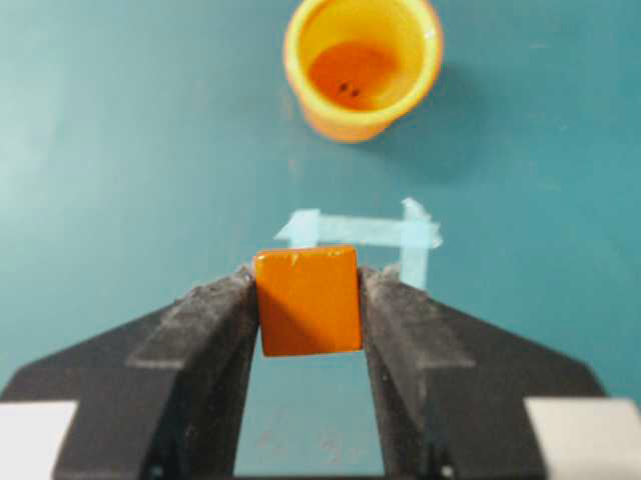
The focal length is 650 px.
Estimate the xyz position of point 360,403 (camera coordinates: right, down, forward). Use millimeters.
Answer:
(21, 74, 313)

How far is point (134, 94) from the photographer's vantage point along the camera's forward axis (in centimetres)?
31.3

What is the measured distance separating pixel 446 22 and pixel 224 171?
5.13 inches

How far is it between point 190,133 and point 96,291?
0.286 feet

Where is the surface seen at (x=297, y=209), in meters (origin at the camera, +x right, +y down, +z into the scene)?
(-0.009, -0.019, 0.312)

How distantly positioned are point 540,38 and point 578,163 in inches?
2.54

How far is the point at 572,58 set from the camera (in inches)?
12.61

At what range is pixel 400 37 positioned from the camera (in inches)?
11.09

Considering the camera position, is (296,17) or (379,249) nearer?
(296,17)

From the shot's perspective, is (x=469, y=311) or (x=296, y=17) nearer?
(x=296, y=17)

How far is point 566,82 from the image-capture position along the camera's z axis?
1.049 feet

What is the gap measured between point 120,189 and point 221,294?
0.20m

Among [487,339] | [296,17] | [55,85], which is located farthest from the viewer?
[55,85]

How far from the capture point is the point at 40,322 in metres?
0.30

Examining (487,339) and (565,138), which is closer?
(487,339)

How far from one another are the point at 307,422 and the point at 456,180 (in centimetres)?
13.7

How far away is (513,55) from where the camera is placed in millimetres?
319

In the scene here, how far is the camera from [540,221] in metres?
0.32

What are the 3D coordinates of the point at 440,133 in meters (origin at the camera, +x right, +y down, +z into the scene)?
(0.060, -0.056, 0.315)

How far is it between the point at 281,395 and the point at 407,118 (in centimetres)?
14.7

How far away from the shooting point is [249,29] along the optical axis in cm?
31.5

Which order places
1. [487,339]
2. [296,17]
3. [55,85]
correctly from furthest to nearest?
[55,85] > [296,17] > [487,339]

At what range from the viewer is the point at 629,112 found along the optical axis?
1.052ft
